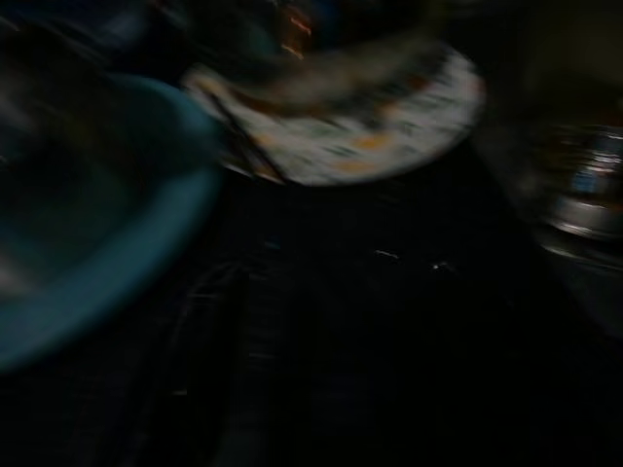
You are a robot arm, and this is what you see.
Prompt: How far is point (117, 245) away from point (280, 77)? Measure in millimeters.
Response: 127

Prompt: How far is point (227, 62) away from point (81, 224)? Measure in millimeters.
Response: 119

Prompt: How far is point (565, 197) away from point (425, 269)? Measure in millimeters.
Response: 371

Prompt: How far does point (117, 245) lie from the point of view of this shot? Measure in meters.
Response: 0.177

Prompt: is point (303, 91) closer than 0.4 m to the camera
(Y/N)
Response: Y

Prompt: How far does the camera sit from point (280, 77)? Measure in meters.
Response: 0.225

